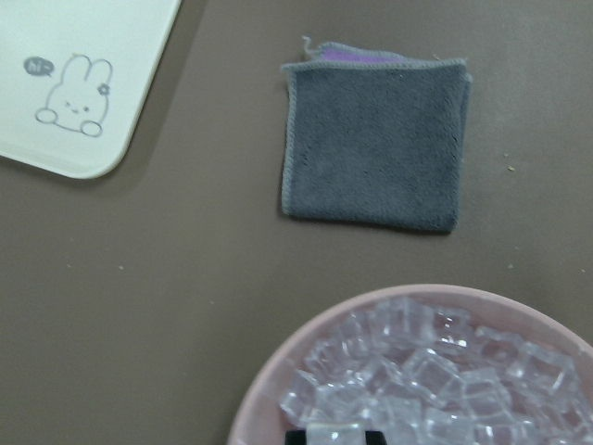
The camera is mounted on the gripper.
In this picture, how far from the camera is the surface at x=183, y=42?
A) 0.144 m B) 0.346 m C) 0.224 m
B
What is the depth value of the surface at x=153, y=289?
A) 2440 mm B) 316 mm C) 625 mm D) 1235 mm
B
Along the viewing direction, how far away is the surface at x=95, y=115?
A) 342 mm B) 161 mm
A
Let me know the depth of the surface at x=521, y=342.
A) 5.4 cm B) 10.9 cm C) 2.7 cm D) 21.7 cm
D
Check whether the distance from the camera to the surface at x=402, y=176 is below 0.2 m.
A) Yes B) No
B
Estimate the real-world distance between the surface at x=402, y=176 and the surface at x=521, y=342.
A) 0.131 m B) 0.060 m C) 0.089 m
A
